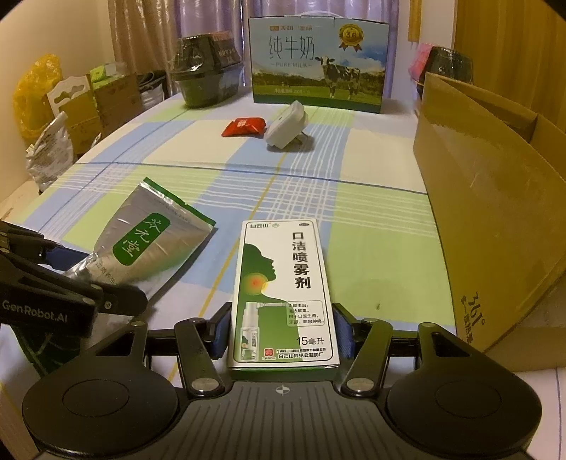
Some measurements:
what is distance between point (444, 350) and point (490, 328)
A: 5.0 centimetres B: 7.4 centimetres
B
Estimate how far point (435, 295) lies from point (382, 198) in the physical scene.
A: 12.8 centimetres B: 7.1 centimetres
A
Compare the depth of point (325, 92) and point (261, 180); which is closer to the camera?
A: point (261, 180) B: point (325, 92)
A
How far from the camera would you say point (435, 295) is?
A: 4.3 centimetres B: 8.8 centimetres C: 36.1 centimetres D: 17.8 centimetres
D
